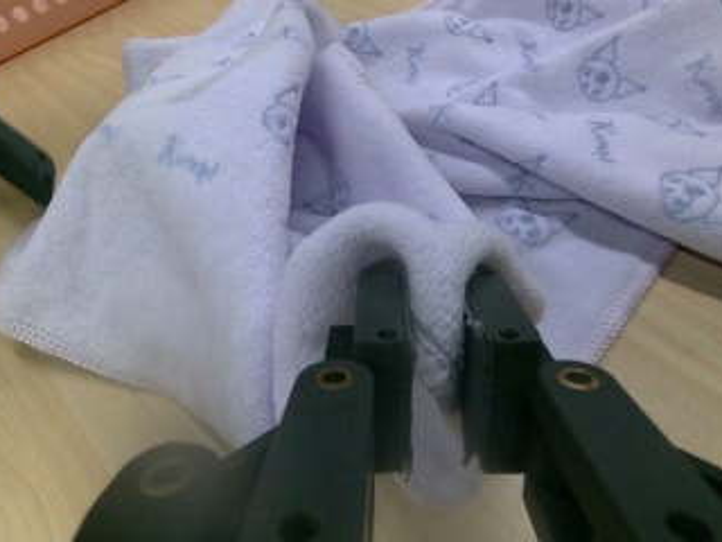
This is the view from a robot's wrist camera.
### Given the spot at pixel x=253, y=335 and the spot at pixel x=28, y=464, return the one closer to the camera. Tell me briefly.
The spot at pixel x=253, y=335 is nearer the lens.

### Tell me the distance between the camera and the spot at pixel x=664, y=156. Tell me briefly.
Approximately 0.164 metres.

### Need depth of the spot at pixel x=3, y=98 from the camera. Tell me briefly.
0.336 metres, roughly.

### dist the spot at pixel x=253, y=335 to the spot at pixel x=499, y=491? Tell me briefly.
I get 0.080 metres.

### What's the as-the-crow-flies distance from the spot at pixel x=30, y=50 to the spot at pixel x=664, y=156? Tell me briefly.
Roughly 0.428 metres in a straight line.

